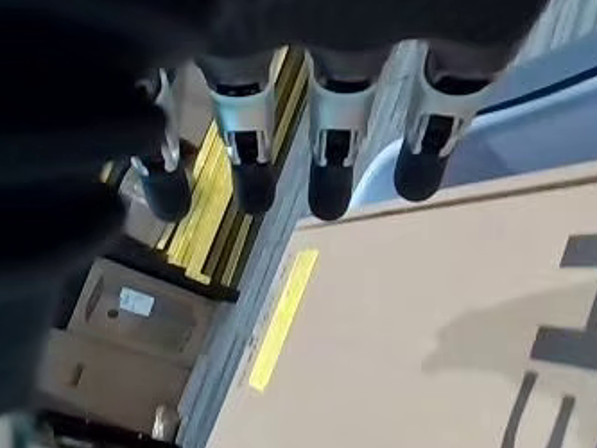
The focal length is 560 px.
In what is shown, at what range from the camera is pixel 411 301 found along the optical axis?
29.0cm

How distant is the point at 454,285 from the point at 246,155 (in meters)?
0.160

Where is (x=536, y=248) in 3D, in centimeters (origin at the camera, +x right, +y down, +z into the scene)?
(9.6, 1.1, 24.1)

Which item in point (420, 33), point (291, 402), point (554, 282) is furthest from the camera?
point (291, 402)

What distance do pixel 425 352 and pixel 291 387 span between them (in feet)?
0.379

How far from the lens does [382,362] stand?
287 millimetres

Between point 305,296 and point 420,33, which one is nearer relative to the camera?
point 420,33

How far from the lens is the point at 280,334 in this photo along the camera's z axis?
39.3cm

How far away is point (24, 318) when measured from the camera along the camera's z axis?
0.234ft

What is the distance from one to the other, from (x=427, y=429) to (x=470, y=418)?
0.023m

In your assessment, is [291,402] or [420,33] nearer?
[420,33]

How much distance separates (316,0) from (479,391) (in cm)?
19.9

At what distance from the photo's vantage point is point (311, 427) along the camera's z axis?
0.316 metres

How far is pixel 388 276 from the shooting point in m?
0.318

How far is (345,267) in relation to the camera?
361mm

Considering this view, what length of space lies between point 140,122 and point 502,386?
7.93 inches

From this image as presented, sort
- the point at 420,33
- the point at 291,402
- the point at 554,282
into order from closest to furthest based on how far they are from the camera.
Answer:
the point at 420,33 → the point at 554,282 → the point at 291,402

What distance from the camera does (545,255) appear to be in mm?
236

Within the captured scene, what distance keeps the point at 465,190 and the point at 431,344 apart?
0.081 meters

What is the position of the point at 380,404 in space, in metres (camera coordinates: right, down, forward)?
(0.040, 0.090, 0.275)

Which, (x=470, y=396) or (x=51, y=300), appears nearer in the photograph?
(x=51, y=300)

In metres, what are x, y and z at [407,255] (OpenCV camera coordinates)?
(0.058, 0.018, 0.312)

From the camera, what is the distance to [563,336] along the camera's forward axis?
21.3 centimetres
